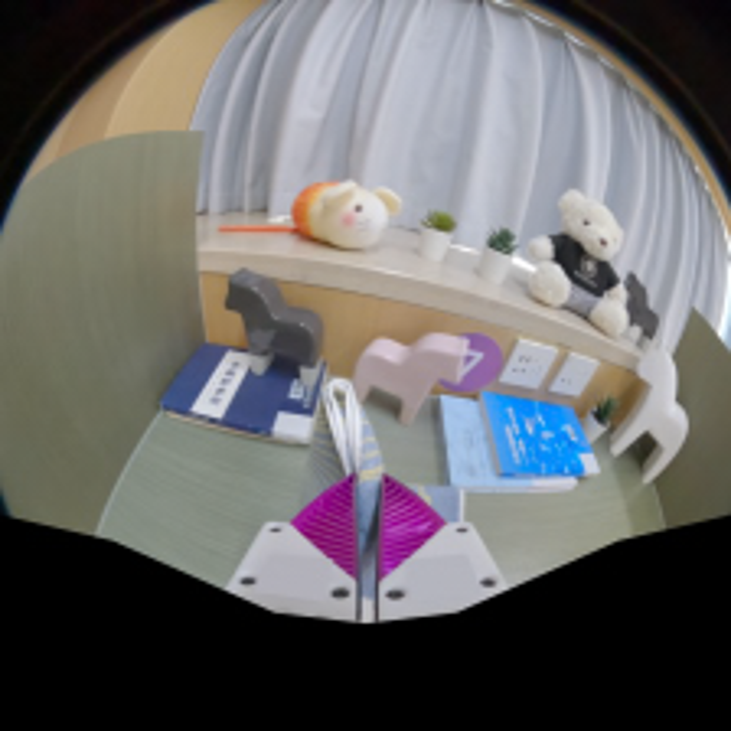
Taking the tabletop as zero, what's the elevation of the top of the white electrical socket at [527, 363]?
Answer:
about 14.3 centimetres
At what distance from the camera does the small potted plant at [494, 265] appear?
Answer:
about 43.2 centimetres
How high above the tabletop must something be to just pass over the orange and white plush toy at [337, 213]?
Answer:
about 29.9 centimetres
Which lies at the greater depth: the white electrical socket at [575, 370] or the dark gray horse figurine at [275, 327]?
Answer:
the white electrical socket
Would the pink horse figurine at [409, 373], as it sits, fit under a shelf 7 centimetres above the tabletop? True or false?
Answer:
false
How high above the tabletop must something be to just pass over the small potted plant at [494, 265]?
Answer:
about 28.7 centimetres
